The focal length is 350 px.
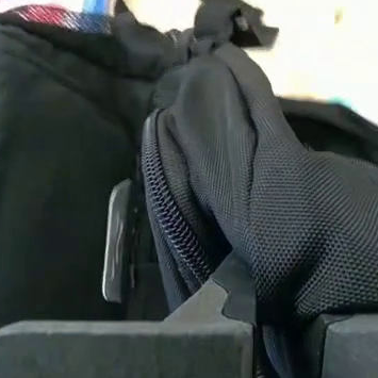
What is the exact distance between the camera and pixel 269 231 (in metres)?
0.08

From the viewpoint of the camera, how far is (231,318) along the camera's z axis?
0.06 metres

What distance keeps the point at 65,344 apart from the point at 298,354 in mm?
53

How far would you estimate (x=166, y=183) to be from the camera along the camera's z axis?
0.12 metres

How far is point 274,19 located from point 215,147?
1.111 ft

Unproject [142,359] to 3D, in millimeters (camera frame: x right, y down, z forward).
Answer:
(-5, 17, 36)

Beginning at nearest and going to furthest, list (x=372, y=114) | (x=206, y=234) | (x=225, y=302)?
(x=225, y=302), (x=206, y=234), (x=372, y=114)

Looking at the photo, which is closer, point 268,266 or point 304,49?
point 268,266

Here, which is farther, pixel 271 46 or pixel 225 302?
pixel 271 46

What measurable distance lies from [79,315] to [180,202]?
22.2 cm

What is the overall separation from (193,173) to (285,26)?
0.34 m

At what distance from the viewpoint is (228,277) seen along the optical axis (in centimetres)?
7.4

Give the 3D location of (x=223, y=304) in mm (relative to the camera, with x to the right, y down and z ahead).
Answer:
(7, 21, 62)

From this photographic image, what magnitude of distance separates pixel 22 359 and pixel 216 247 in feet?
0.26

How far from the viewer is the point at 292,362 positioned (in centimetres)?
7.4

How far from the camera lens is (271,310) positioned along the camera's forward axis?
77mm

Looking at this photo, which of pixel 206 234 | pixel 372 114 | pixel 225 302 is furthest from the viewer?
pixel 372 114

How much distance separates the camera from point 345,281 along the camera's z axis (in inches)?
2.69

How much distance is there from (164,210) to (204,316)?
0.06 meters

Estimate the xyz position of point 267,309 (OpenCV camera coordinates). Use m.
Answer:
(0.018, 0.027, 0.077)

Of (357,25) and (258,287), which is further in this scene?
(357,25)

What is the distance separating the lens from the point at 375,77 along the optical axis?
1.178 ft

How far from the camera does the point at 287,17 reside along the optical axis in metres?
0.39
